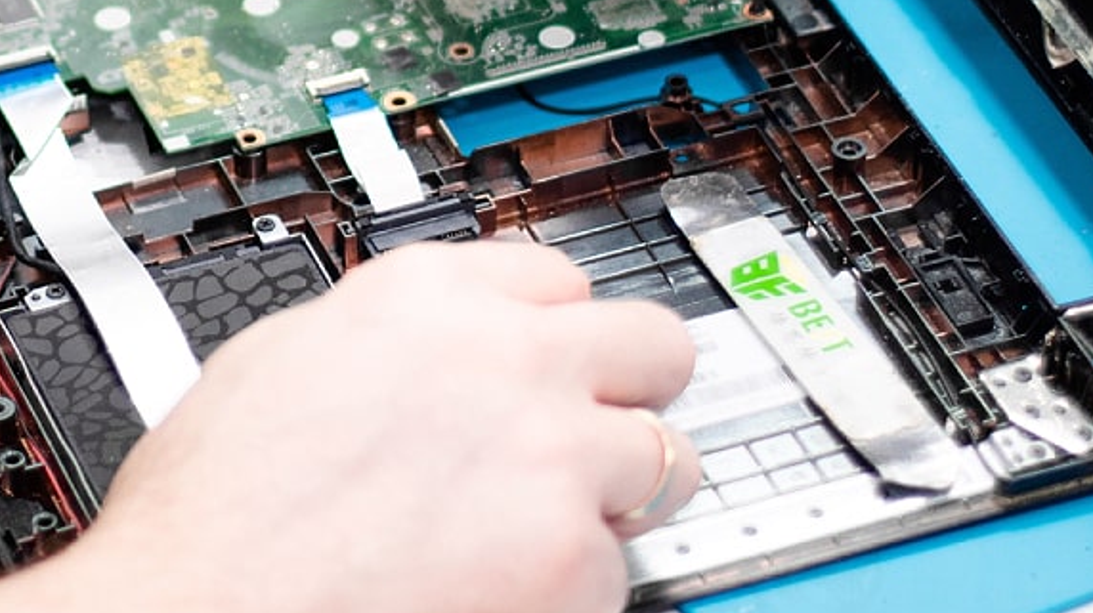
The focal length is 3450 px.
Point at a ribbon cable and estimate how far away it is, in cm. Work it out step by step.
Position in the image: (92, 245)
Opposite edges: (6, 69), (171, 411)
Span in the image = √((171 - 6)² + (411 - 69)²) = 380 px
Actual span ≈ 7.8 cm
Distance = focal length × actual span / span in the image = 3450 × 7.8 / 380 = 70.8 cm
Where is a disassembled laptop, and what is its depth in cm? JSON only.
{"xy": [337, 84], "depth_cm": 73.7}
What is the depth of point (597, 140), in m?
0.741
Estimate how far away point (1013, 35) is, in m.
0.742
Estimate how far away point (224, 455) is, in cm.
64.8
